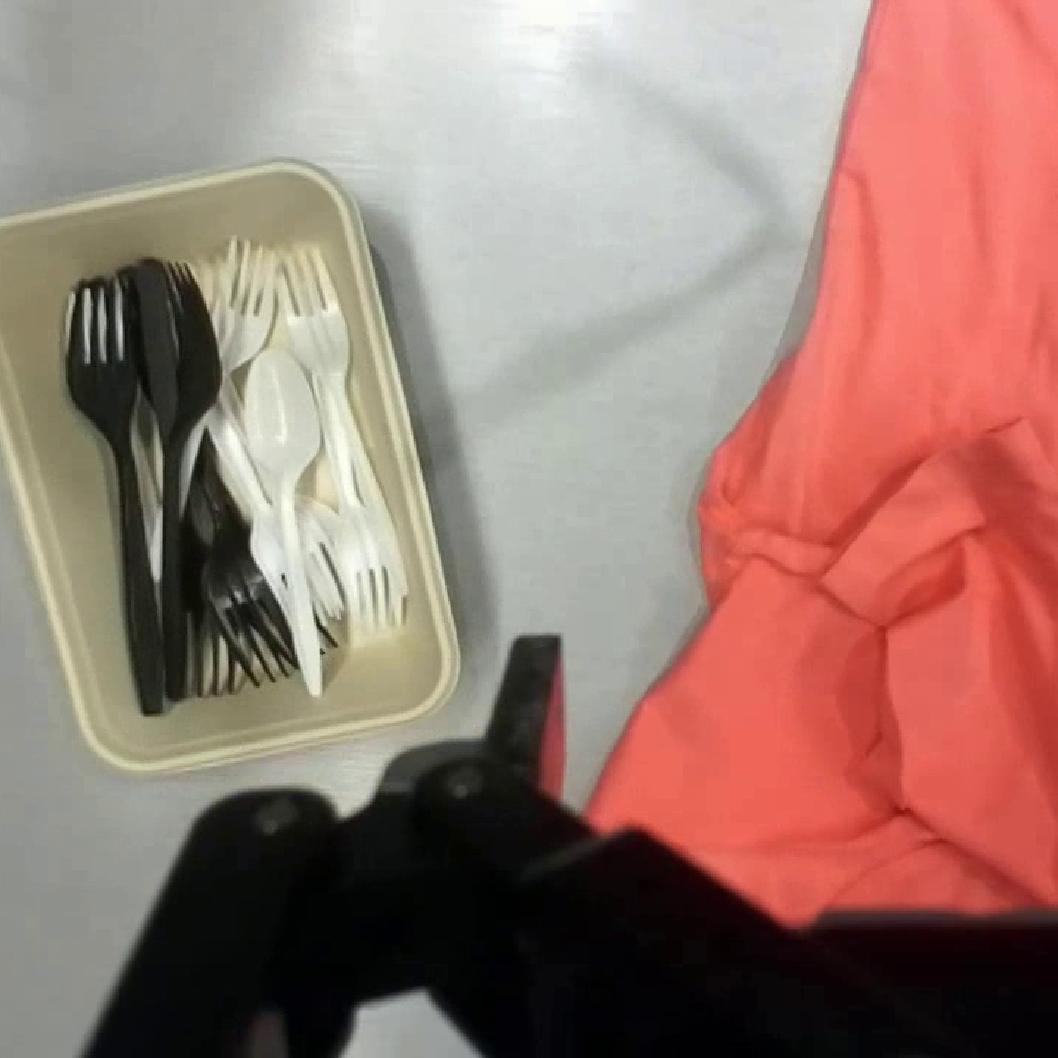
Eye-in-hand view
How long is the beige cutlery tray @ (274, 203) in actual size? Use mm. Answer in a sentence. The length of the beige cutlery tray @ (274, 203) is about 226 millimeters.
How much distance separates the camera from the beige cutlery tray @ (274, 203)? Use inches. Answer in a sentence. The beige cutlery tray @ (274, 203) lies at roughly 16.5 inches from the camera.
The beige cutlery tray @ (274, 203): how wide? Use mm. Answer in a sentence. The beige cutlery tray @ (274, 203) measures 157 millimeters across.
